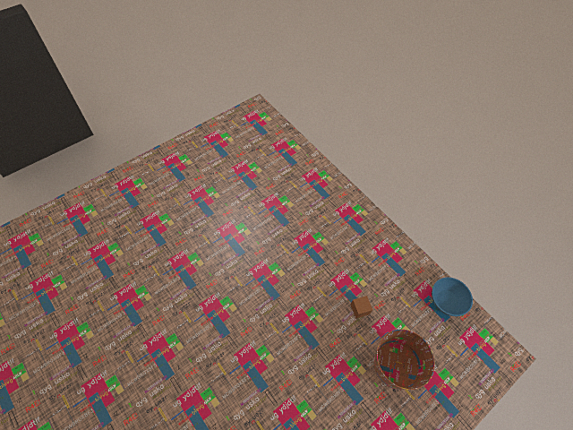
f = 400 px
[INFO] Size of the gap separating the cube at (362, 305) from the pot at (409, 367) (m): 0.074
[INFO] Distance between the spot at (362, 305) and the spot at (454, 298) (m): 0.257
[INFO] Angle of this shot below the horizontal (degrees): 59
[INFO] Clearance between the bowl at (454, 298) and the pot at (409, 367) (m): 0.117
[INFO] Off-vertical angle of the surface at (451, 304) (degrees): 89
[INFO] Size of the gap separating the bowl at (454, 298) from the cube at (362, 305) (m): 0.161
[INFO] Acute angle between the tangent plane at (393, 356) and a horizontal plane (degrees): 0
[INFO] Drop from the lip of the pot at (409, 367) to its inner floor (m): 0.078
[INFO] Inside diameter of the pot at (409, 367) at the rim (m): 0.125
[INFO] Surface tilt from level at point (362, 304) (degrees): 0
